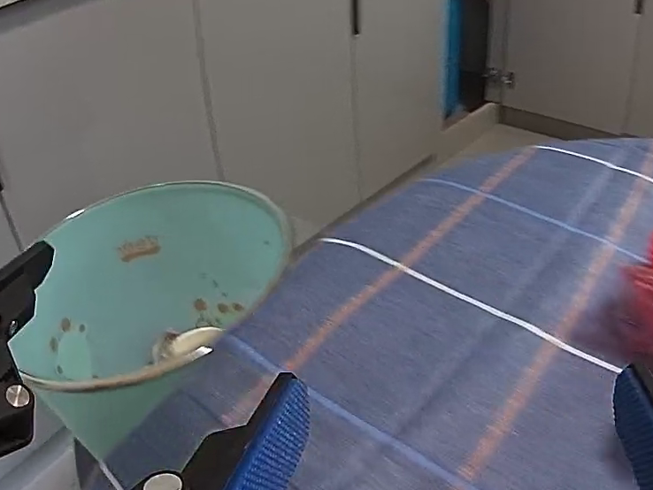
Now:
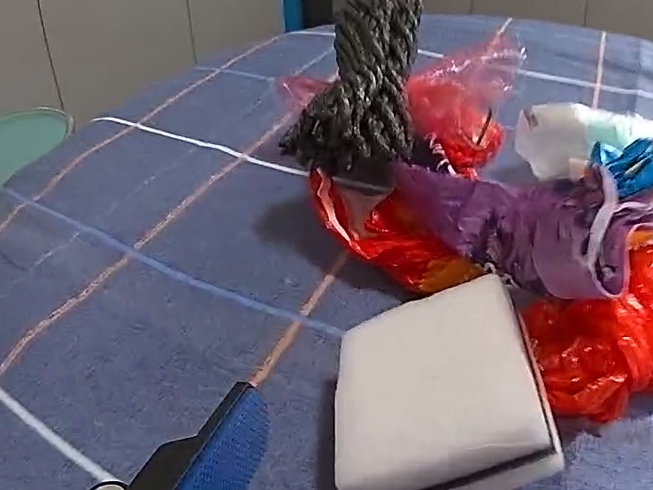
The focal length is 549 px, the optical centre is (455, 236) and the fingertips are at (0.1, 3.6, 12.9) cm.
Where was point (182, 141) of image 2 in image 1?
[473, 305]
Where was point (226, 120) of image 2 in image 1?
[516, 279]
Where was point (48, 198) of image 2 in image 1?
[309, 374]
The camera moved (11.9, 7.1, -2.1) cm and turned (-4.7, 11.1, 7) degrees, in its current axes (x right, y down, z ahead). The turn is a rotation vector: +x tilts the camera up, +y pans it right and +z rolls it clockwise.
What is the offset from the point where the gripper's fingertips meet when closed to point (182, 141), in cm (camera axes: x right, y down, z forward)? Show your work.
In image 1: (473, 305)
Lens distortion: too large to triangulate
Depth ~ 29.2 cm
Right of the camera ~ -16.1 cm
Down from the camera ~ -5.7 cm
From the fingertips = (right, down, depth) - fingertips = (-16.1, -5.7, 29.2) - (0.1, 3.6, 12.9) = (-16.2, -9.3, 16.3) cm
Between the fingers? no
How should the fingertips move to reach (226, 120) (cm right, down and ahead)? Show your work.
In image 1: (516, 279)
Lens distortion: too large to triangulate
Depth ~ 31.4 cm
Right of the camera ~ -14.2 cm
Down from the camera ~ -7.2 cm
From the fingertips = (right, down, depth) - fingertips = (-14.2, -7.2, 31.4) - (0.1, 3.6, 12.9) = (-14.3, -10.8, 18.5) cm
Between the fingers? no
